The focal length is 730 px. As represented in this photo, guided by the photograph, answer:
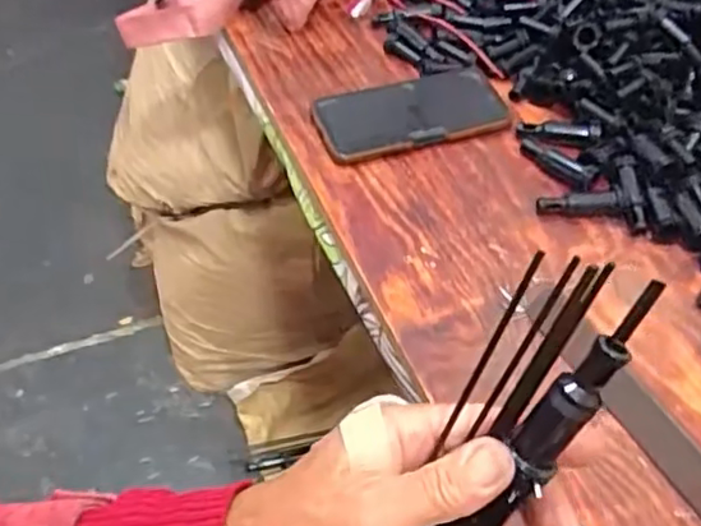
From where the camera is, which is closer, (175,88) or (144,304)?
(175,88)

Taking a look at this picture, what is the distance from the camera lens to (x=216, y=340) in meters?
1.27

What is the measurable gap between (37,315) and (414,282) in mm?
1160

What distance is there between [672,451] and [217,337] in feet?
3.00

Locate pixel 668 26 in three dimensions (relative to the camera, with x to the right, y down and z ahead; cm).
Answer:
(27.7, -20.7, 64.7)

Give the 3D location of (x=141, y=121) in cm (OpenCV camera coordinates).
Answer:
(-33.5, -22.6, 115.9)

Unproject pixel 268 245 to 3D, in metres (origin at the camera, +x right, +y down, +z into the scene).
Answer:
(-0.121, -0.025, 1.073)

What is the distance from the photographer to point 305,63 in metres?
0.70

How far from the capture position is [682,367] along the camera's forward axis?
0.50 metres

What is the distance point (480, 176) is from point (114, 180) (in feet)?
2.64

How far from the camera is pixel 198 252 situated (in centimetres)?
116.1

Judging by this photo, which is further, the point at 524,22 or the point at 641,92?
the point at 524,22

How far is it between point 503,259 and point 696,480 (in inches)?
7.72

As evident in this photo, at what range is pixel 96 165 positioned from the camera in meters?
1.73

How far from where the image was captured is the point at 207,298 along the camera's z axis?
120.5cm

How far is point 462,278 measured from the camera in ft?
1.76

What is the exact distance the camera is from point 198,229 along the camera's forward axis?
1146 millimetres

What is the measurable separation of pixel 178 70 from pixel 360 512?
3.028 feet

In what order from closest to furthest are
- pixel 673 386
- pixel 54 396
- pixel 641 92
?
1. pixel 673 386
2. pixel 641 92
3. pixel 54 396

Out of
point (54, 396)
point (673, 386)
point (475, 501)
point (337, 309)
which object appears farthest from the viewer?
point (54, 396)

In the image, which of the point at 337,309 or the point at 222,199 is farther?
the point at 337,309

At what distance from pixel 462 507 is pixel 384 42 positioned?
53.5cm

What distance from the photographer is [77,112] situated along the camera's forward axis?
182.5 cm
